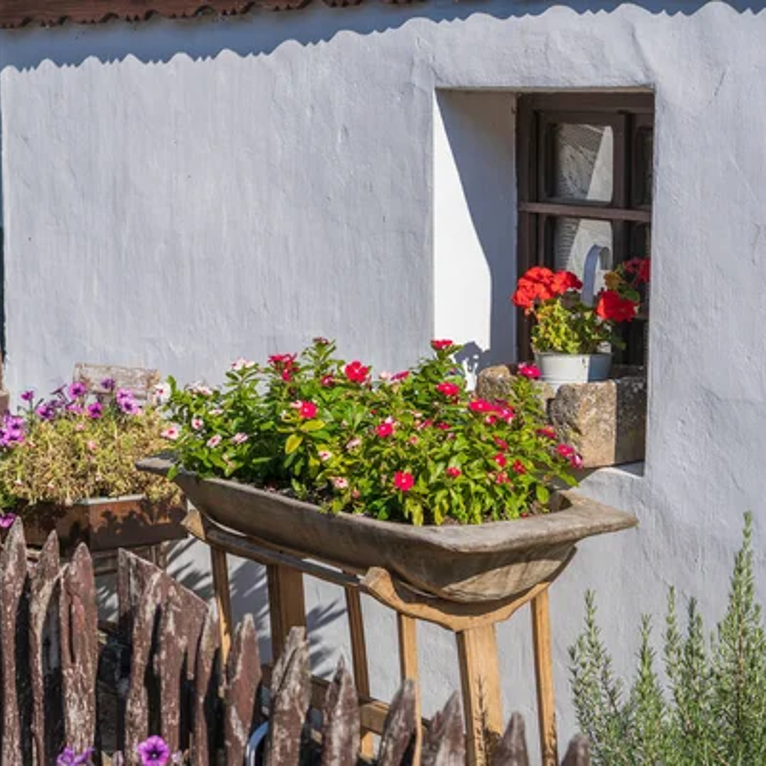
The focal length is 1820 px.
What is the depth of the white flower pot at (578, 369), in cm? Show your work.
Opposite edges: (535, 362), (611, 361)
Physical size ≈ 19.7 cm
Size in the image = √((611 − 535)² + (362 − 361)²) = 76 px
Distance = focal length × physical size / size in the image = 1820 × 19.7 / 76 = 471.8 cm
